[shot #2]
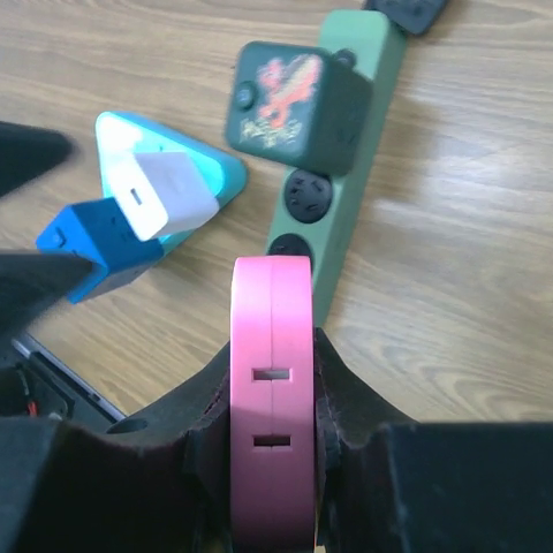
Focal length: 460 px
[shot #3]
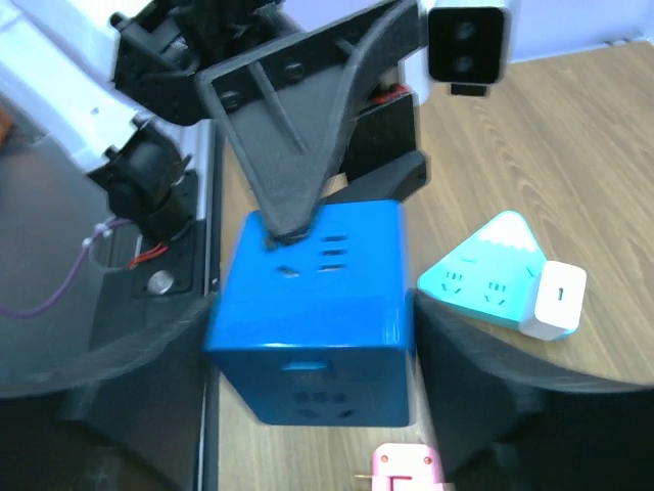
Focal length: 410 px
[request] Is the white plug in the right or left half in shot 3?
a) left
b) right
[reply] b
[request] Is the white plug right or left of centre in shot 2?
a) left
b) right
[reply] a
